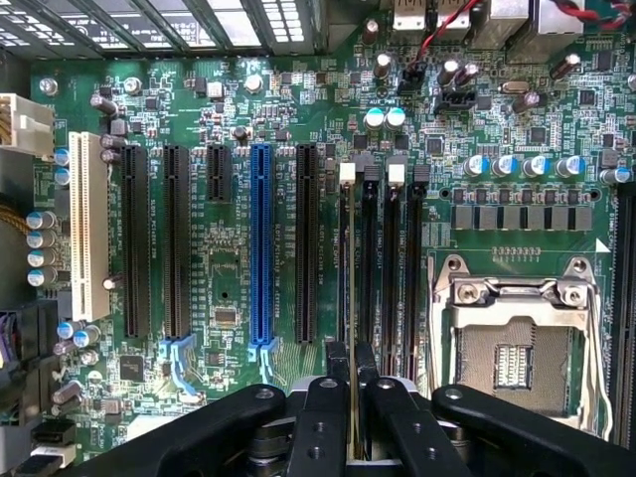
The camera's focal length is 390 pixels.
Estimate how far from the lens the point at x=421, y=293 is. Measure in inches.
7.1

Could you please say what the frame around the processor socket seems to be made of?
It seems to be made of silvery metal.

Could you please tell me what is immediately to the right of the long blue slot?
A long black slot

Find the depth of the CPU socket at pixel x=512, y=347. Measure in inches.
7.0

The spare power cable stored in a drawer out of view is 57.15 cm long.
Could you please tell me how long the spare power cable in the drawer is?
57.15 cm

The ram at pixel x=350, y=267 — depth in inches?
7.0

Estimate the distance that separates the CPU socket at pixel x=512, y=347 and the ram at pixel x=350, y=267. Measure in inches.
3.2

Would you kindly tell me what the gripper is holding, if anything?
A thin board seen edge-on

